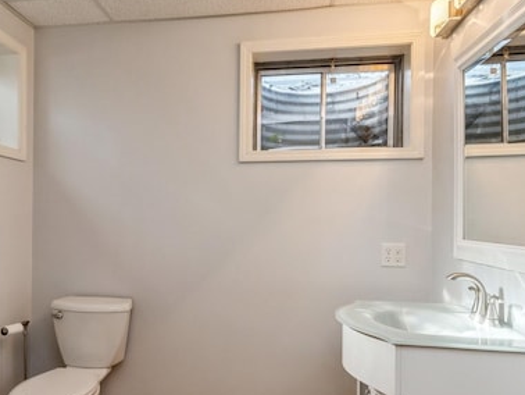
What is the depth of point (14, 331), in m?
1.998
